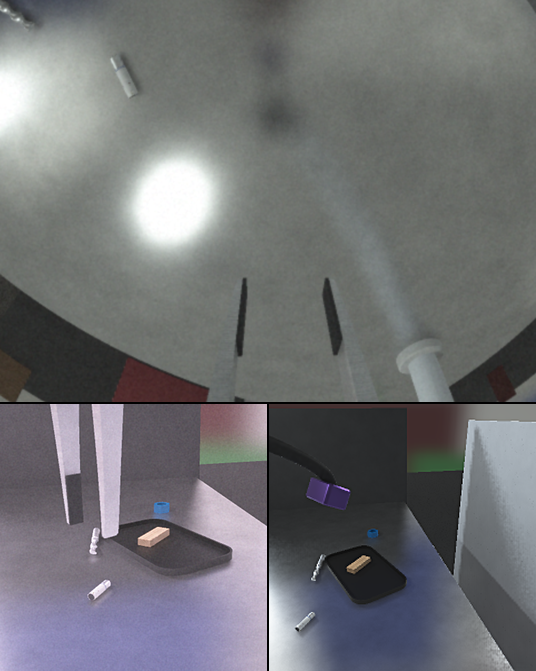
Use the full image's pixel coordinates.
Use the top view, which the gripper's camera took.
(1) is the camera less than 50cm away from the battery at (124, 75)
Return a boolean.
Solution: true
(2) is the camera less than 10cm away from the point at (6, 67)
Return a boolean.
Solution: false
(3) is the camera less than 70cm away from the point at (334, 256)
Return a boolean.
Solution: true
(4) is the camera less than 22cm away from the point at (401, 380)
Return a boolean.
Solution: false
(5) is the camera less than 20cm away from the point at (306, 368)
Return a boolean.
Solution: false
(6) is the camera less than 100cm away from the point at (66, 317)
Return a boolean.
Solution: true
